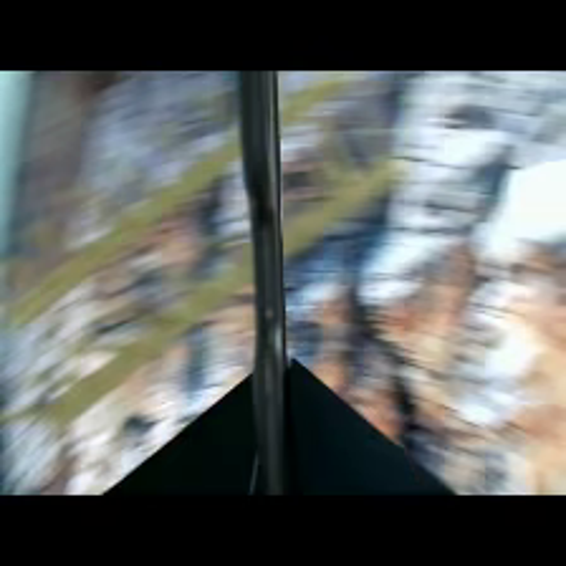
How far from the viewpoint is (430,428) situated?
42.9 cm

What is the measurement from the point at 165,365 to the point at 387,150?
251mm

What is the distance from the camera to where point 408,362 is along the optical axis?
442 millimetres

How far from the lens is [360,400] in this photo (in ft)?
1.474

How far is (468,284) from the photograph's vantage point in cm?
43.7

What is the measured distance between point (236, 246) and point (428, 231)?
0.155m

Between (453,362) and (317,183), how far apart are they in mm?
176

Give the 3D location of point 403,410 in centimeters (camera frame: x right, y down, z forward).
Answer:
(10.0, 8.5, 43.7)

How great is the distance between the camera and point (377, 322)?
0.454 metres

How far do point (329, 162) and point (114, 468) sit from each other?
31.0 centimetres

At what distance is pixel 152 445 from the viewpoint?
0.502 metres

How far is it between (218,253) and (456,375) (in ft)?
0.694

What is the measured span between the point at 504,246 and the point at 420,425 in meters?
0.141

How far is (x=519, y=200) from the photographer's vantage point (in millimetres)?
435

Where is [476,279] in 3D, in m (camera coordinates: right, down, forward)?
(0.152, -0.009, 0.436)

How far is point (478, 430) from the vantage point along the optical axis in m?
0.418

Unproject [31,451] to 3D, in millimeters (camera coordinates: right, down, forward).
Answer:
(-208, 142, 542)

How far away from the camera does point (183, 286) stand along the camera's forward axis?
515 mm
